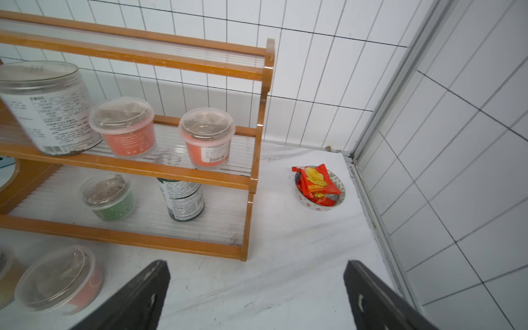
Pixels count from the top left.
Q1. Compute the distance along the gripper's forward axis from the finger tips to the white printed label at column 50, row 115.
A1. 17.1 centimetres

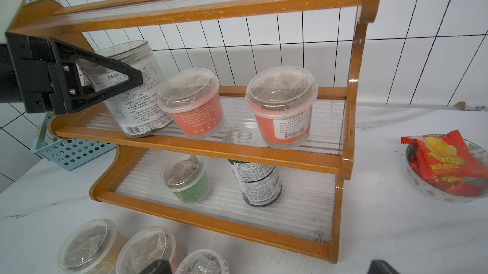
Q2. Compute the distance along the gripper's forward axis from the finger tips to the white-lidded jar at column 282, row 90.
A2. 16.7 centimetres

